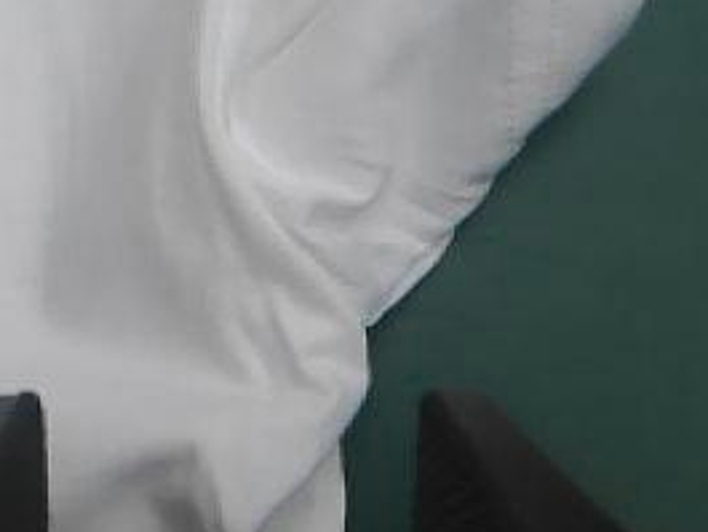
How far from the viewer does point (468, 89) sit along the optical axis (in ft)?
0.814

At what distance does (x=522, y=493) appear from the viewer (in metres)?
0.101

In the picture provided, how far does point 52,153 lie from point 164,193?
0.079ft

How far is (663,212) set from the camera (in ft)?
0.819

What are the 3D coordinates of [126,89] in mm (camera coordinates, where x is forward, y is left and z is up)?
(250, 44, 34)

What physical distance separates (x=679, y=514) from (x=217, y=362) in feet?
0.275

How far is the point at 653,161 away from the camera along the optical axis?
0.251 meters

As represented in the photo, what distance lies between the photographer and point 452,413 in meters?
0.115

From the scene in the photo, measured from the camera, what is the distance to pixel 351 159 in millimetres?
248

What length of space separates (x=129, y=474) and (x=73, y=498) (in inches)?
0.45

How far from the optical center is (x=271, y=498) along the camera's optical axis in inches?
9.29

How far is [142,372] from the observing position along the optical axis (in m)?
0.241

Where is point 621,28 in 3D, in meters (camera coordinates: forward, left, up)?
(0.251, -0.050, 0.045)

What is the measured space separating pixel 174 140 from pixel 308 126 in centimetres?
2.6

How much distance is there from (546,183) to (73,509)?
10.6 cm

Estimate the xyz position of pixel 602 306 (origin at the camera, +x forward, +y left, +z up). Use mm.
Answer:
(247, -44, -7)

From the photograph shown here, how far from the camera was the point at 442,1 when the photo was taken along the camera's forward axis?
0.253 m

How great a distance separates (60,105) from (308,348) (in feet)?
0.222
